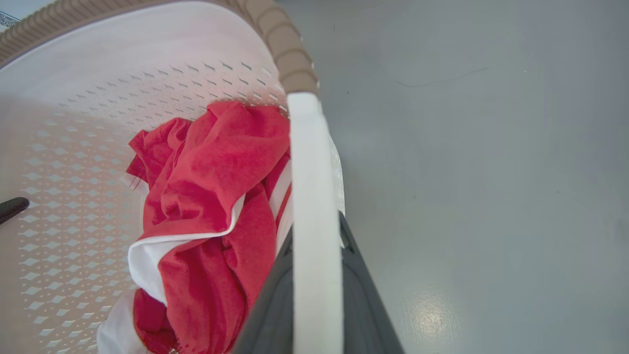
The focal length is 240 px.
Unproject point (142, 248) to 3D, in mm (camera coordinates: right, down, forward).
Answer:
(-116, 36, 161)

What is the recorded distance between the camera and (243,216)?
17.1 centimetres

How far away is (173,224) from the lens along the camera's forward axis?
0.161 metres

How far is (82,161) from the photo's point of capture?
0.747 feet

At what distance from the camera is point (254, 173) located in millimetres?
163

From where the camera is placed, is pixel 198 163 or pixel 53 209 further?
pixel 53 209

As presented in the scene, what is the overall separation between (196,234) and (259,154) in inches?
2.64

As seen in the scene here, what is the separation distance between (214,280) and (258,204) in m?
0.061

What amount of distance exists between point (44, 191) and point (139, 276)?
147 mm

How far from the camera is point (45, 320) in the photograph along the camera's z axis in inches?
7.87

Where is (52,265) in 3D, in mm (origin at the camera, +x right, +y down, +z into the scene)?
(-244, 65, 214)

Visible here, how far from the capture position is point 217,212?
16.3cm

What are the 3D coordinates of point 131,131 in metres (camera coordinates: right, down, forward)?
(-0.182, -0.064, 0.237)

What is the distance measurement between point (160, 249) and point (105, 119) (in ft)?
0.490

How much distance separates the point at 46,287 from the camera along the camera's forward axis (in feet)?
0.677

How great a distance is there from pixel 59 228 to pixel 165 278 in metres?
0.161

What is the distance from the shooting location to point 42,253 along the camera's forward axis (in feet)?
0.688

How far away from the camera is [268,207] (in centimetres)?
17.6
